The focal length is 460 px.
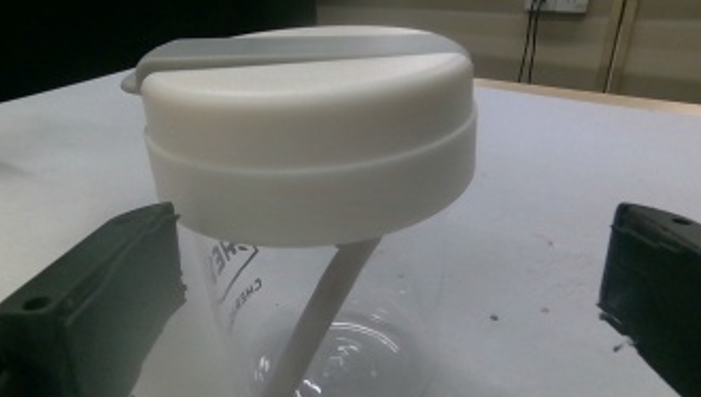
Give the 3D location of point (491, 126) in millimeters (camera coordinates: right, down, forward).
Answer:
(114, -58, 371)

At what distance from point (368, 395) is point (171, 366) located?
7.6 cm

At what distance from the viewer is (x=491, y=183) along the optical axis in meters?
0.290

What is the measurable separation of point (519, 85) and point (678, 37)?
3.424ft

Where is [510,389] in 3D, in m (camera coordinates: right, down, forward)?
(0.055, 0.066, 0.160)

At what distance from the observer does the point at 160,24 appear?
3.605 ft

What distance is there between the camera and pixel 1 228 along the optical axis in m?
0.269

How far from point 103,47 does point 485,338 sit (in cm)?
108.9

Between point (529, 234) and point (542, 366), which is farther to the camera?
point (529, 234)

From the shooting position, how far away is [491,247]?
0.231m

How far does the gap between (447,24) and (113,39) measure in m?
1.017

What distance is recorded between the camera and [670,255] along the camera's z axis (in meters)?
0.073

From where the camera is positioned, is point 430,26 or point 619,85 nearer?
point 619,85

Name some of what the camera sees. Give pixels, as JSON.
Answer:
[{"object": "pale stick", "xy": [317, 323]}, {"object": "white lid", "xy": [309, 145]}]

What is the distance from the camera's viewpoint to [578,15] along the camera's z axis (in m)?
1.328

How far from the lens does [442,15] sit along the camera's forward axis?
1.521 m

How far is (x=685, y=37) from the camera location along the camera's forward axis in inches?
48.39

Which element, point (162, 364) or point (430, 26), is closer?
point (162, 364)
